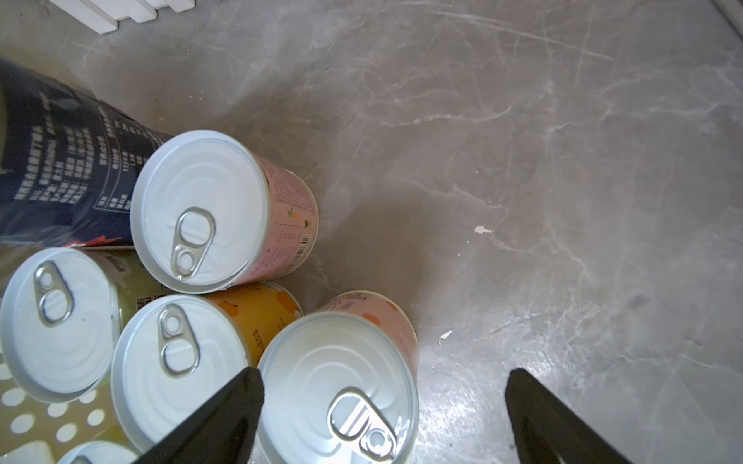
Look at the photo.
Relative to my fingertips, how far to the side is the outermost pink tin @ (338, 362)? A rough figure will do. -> 2cm left, more or less.
